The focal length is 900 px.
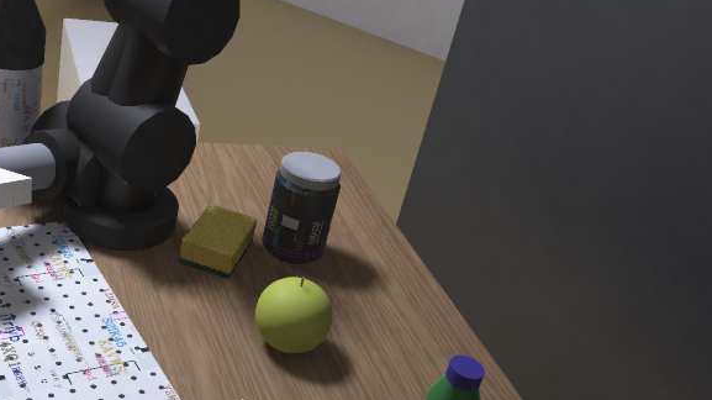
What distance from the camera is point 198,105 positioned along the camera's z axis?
2923 millimetres

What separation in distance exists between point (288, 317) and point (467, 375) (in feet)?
0.644

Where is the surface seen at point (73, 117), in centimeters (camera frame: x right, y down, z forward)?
(-30.8, -9.0, 96.4)

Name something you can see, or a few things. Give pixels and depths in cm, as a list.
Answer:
- jar [301, 208]: 101.0 cm
- sponge [217, 241]: 99.2 cm

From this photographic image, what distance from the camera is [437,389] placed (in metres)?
0.765

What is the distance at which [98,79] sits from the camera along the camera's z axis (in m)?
0.951

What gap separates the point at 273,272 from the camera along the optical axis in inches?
40.34

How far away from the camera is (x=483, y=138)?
1.265m

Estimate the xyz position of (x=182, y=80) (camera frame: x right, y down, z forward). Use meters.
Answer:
(-0.186, -0.128, 0.955)

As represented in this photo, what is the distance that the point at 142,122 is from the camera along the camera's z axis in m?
0.914

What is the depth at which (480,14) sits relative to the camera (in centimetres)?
128.0

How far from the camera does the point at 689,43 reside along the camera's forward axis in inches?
36.71

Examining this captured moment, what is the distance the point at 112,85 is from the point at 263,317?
0.297 m
